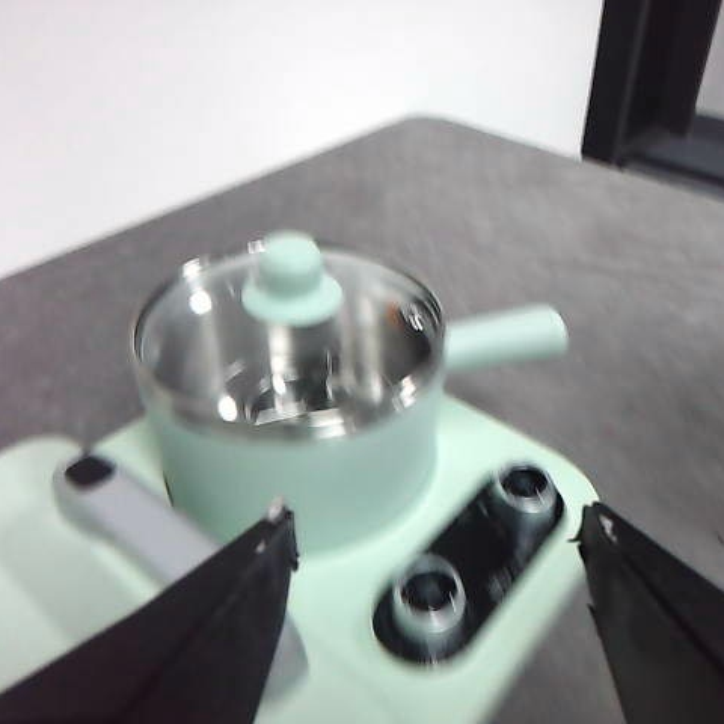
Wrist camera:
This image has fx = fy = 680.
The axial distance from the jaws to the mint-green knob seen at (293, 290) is 21.4 cm.
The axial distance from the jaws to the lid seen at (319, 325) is 21.8 cm.
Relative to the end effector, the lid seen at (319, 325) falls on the left.
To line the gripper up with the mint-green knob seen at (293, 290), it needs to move 7.1 cm left.
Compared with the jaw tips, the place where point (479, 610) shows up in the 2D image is lower.
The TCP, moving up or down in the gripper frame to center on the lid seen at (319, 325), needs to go 3.0 cm down.
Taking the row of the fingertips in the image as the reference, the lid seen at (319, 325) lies above it.
